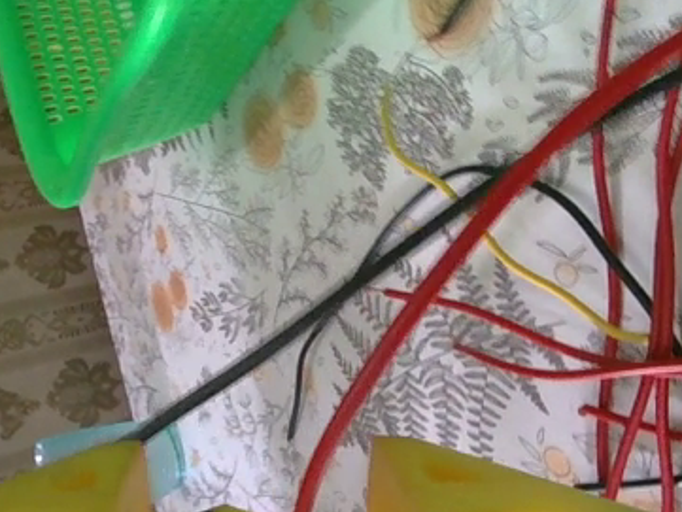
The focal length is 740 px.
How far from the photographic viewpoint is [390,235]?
31.3cm

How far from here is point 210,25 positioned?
28.2cm

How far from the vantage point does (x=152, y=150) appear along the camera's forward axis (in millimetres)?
505

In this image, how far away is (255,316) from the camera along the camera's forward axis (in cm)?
42.4

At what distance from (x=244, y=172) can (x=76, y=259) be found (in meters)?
0.413

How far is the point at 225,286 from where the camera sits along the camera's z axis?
45.0cm

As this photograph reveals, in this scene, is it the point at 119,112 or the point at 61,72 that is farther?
the point at 61,72

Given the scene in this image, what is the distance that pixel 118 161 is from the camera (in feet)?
1.866

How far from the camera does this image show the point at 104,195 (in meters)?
0.611

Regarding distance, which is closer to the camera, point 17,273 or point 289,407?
point 289,407

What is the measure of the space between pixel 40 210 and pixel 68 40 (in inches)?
13.98

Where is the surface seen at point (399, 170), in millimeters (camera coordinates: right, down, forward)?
(23, -35, 300)

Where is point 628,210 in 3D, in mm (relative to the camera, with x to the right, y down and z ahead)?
(82, -14, 223)

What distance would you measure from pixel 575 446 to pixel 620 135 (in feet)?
0.342

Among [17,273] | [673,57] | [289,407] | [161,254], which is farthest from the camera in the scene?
[17,273]

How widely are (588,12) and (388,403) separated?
0.616 feet

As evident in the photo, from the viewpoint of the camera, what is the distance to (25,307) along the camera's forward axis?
0.708 m

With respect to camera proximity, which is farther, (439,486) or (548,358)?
(548,358)

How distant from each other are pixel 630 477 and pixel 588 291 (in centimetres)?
5.8

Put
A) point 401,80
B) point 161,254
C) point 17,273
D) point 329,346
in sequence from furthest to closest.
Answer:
point 17,273
point 161,254
point 329,346
point 401,80

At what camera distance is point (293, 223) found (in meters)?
0.372

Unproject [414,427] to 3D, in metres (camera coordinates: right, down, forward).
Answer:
(0.030, 0.072, 0.326)

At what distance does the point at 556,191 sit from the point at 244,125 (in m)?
0.202
